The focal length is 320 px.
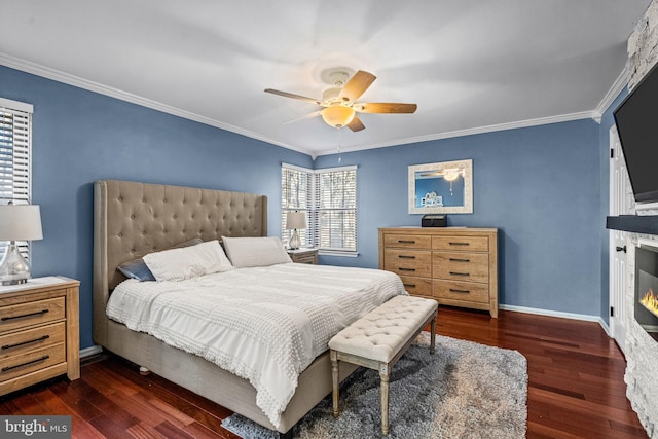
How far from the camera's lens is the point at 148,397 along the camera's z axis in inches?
86.2

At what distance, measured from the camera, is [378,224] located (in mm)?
5281

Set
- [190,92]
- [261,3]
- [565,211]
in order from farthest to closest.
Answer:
[565,211] → [190,92] → [261,3]

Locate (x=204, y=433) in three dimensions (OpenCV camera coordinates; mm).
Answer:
(-717, 1228, 1814)

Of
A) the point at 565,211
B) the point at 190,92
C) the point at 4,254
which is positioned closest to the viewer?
the point at 4,254

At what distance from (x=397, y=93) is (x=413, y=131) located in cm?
151

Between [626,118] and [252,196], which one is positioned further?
[252,196]

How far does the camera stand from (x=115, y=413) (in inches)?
79.0

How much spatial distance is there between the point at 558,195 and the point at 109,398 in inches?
195

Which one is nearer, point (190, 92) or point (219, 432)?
point (219, 432)

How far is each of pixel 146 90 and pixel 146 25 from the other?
1202mm

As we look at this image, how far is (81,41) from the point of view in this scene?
2213 mm

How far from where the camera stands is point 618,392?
2217 millimetres

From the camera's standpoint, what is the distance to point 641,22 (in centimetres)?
197

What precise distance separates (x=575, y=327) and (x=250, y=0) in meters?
4.40

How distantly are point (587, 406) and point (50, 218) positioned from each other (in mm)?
4242

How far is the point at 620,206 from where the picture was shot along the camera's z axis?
9.86ft

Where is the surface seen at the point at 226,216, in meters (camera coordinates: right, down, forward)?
(-1.31, -0.04, 4.04)

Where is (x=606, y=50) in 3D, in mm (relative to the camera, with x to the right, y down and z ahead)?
(2045, -1245, 2332)

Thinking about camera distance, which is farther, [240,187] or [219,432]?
[240,187]

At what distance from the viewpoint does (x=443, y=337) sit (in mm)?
3211

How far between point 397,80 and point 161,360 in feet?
9.65

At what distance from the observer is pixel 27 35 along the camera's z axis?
2143 mm
